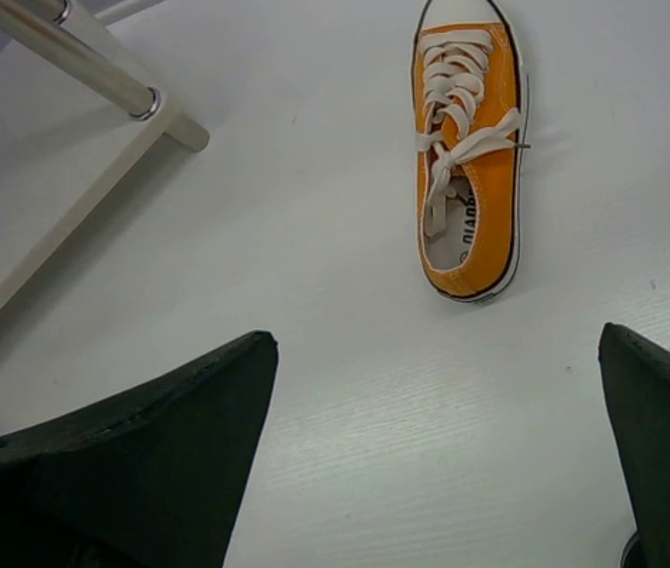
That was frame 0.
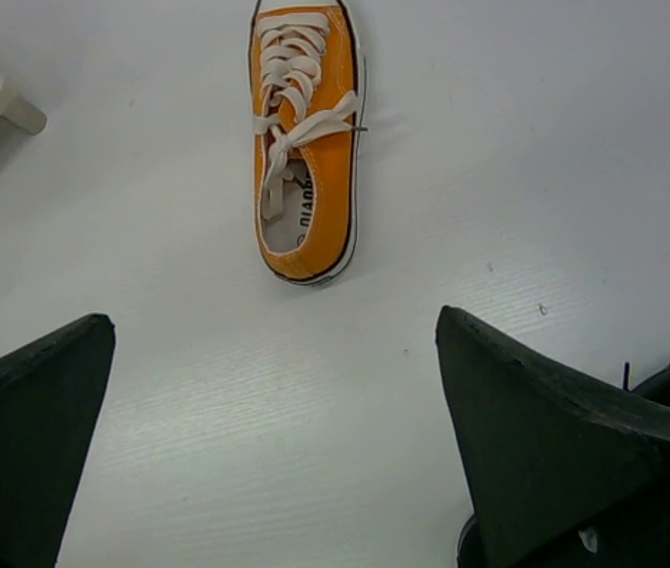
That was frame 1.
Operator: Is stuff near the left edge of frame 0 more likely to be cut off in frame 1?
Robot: yes
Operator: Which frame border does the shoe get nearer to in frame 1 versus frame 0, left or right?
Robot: left
